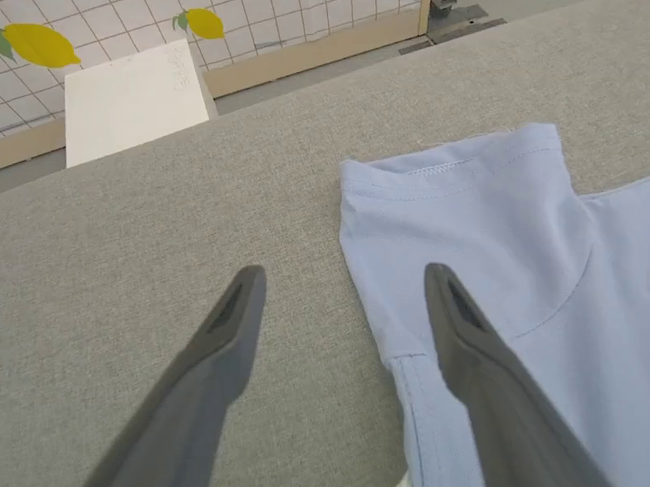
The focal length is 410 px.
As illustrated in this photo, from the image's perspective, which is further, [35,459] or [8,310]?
[8,310]

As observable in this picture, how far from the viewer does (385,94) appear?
29.5cm

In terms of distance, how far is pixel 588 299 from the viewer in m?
0.200

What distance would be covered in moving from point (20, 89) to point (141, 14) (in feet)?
0.799

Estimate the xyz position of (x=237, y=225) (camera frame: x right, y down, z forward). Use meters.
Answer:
(-0.053, -0.011, 0.244)

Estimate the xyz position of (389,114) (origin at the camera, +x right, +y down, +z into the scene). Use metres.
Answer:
(0.045, -0.090, 0.281)

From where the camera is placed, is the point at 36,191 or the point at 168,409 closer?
the point at 168,409

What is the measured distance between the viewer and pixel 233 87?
0.807 m

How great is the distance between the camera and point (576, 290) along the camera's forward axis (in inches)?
7.97

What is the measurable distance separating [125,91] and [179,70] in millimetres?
92

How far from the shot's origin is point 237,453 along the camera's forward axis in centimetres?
18.2

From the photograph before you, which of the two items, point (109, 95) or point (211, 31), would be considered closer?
point (109, 95)

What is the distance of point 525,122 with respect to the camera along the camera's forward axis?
0.260 meters

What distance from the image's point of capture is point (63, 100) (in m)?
0.709

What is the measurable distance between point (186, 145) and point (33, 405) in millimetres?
185

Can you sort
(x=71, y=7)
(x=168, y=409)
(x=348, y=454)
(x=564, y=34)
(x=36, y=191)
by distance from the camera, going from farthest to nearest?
(x=71, y=7)
(x=564, y=34)
(x=36, y=191)
(x=348, y=454)
(x=168, y=409)

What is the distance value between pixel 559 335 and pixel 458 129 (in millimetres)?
143

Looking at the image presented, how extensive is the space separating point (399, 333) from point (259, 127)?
181mm

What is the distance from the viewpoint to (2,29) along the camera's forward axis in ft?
1.919

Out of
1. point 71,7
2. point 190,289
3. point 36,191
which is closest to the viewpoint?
point 190,289

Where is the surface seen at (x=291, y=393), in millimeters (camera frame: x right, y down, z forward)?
(-16, 72, 192)

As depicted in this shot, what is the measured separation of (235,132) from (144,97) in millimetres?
425

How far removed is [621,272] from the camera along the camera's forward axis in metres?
0.204
